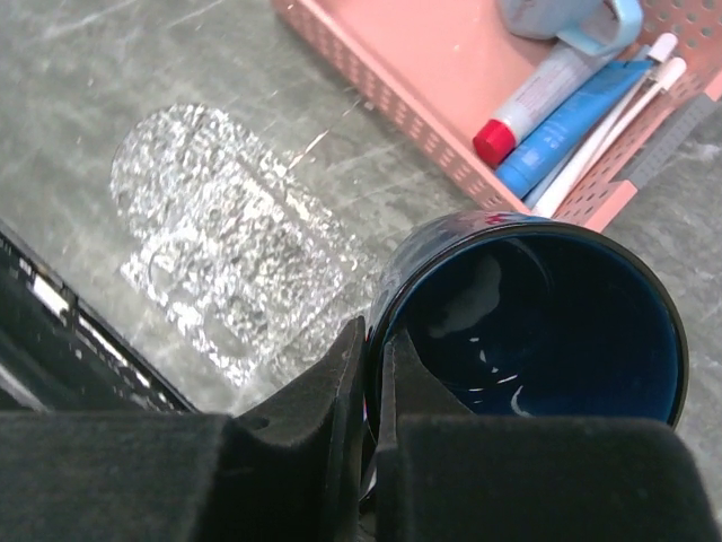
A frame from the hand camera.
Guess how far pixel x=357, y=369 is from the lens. ~4.1 in
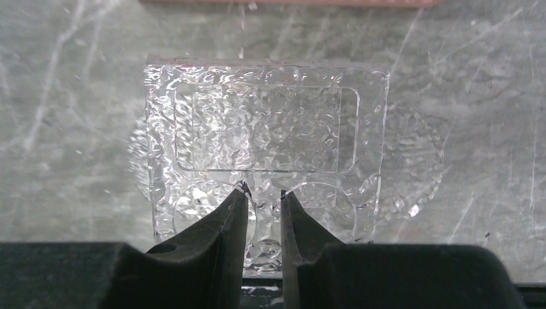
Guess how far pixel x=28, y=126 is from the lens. ~10.9 in
